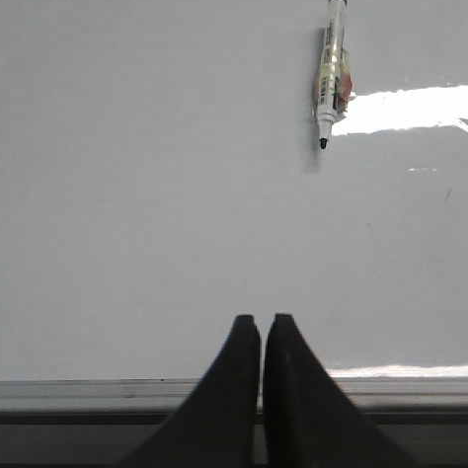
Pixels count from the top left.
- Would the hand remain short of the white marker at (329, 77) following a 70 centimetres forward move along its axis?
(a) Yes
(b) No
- (b) No
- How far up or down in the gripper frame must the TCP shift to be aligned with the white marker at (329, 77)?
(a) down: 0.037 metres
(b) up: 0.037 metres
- (b) up: 0.037 metres
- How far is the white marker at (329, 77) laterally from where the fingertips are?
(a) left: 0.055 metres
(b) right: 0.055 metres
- (b) right: 0.055 metres
